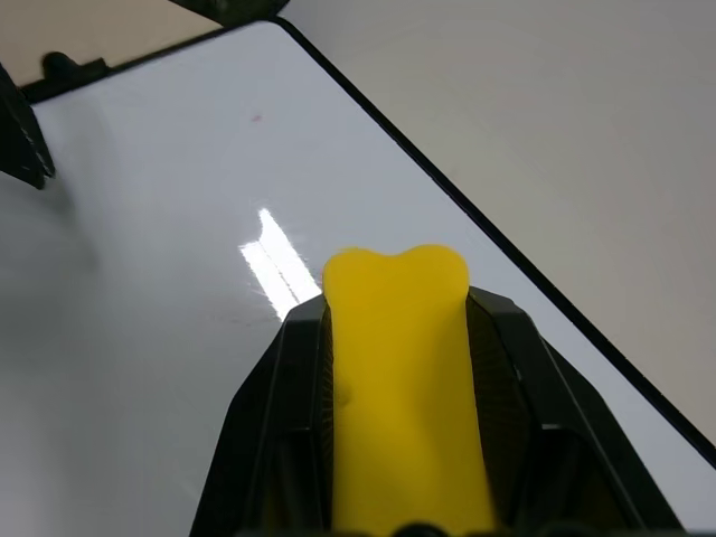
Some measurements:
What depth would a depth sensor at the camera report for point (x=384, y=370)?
Depth: 3.4 in.
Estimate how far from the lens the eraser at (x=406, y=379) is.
I'd estimate 3.4 in.
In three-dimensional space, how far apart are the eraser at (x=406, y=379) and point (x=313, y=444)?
They're about 1.1 in apart.
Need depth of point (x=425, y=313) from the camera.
Point (x=425, y=313) sits about 3.6 in away.
